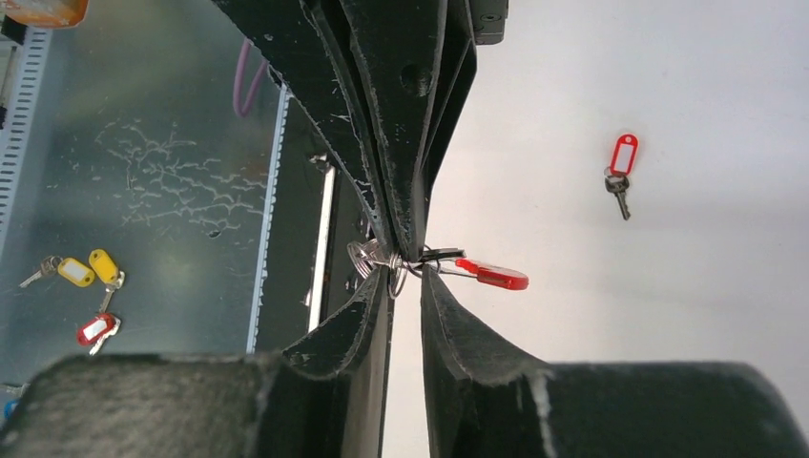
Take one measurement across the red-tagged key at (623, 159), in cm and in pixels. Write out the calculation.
Real size ≈ 4.7 cm
Opposite edges: (619, 175), (630, 134)
Apparent size = √((630 - 619)² + (175 - 134)²) = 42 px
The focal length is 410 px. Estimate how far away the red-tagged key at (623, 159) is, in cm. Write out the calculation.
Depth = focal length × real size / apparent size = 410 × 4.7 / 42 = 45.9 cm
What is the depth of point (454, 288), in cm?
46.3
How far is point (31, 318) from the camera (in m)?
0.492
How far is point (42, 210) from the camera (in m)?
0.513
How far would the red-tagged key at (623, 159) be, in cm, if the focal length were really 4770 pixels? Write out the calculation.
Depth = focal length × real size / apparent size = 4770 × 4.7 / 42 = 533.8 cm
